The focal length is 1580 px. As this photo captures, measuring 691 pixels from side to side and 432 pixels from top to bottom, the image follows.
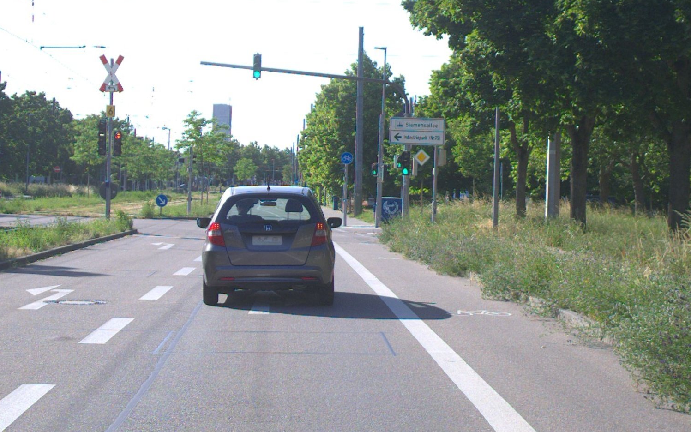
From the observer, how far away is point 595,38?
104ft

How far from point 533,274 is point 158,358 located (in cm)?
816

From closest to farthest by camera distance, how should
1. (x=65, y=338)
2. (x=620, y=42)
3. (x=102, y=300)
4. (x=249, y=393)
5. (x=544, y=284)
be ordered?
(x=249, y=393)
(x=65, y=338)
(x=544, y=284)
(x=102, y=300)
(x=620, y=42)

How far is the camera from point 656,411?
429 inches

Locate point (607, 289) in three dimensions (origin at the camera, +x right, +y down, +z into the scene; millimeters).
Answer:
(2558, 716, 15529)

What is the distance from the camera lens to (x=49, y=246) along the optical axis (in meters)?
33.2

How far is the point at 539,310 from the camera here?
18.2 meters

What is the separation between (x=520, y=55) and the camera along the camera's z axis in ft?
113

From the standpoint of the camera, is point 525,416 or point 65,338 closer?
point 525,416

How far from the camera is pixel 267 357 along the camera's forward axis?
45.4 ft

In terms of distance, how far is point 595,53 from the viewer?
31.7 meters

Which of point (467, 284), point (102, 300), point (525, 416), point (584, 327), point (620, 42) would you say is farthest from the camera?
point (620, 42)

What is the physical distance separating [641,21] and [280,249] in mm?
14296

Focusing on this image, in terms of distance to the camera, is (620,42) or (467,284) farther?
(620,42)

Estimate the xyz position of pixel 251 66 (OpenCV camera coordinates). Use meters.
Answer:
(-3.13, -4.99, 52.91)

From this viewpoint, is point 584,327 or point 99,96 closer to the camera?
point 584,327

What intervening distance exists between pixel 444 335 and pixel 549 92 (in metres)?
21.1

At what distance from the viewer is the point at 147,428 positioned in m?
9.77

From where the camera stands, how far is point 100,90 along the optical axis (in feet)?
169

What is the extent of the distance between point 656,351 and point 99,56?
41364mm

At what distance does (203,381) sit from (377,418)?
2.28 m

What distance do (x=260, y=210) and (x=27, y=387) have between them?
935 cm

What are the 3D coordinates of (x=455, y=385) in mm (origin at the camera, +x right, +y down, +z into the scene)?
(840, 1290, 12139)
